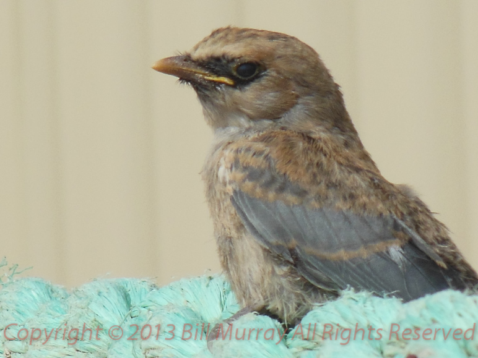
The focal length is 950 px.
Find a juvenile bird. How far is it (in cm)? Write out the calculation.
Pixel: (304, 183)
Opposite edges: (200, 42), (403, 299)
Span in pixels = √((403 − 200)² + (299 − 42)²) = 328 px
Actual span ≈ 7.6 cm
Distance = focal length × actual span ÷ span in pixels = 950 × 7.6 ÷ 328 = 22.0 cm
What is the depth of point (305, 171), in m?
0.219
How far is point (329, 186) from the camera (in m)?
0.218
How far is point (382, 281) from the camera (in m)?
0.209
